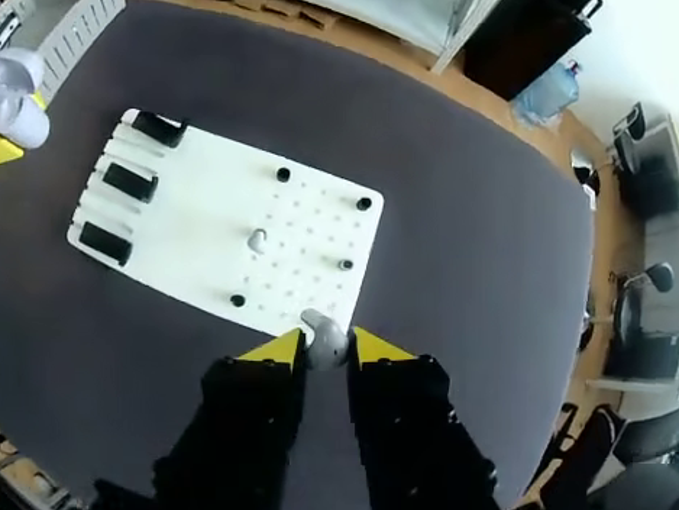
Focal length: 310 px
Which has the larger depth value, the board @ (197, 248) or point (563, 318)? I'd go with point (563, 318).
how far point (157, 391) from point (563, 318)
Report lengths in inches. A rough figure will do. Just about 20 in.
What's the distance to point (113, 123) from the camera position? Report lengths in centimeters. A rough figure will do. Depth: 25 cm.
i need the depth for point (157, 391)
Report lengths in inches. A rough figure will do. The camera is 9 in from point (157, 391).
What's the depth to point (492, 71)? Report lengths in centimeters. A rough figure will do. It's 122 cm away.
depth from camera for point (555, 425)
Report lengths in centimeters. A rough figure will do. It's roughly 33 cm from the lens.
